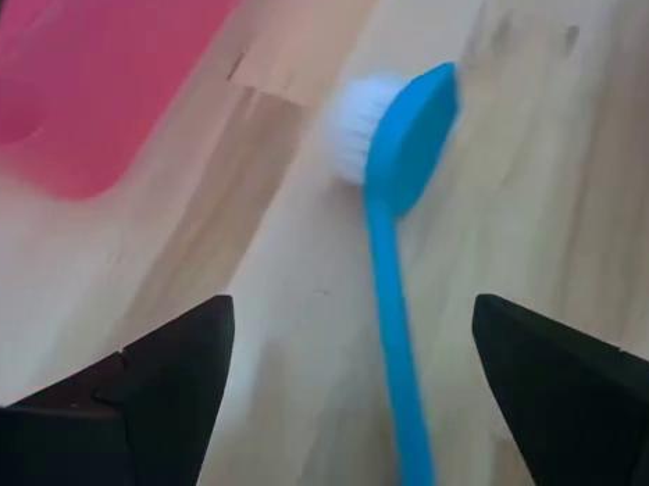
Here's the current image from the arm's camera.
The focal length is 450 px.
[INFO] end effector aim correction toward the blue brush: Right by 0.012m / up by 0.045m
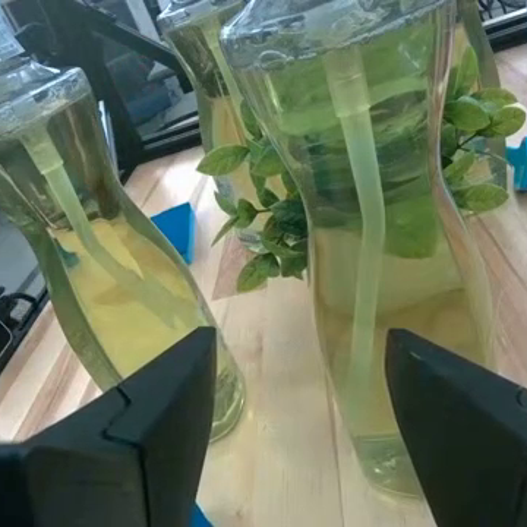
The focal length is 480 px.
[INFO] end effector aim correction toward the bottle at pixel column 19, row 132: Left by 0.094m / up by 0.040m
